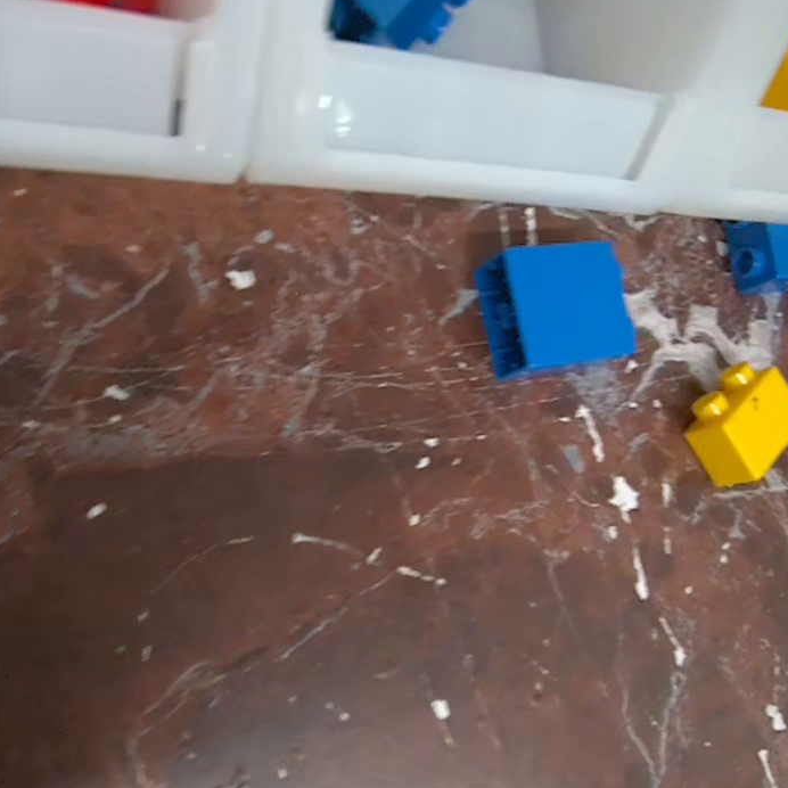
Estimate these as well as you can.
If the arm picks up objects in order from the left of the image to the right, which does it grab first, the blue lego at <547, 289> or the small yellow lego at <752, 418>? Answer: the blue lego
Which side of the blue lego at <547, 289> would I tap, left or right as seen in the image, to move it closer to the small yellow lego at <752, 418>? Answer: left
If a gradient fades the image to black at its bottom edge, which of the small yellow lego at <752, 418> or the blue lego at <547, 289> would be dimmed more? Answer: the small yellow lego
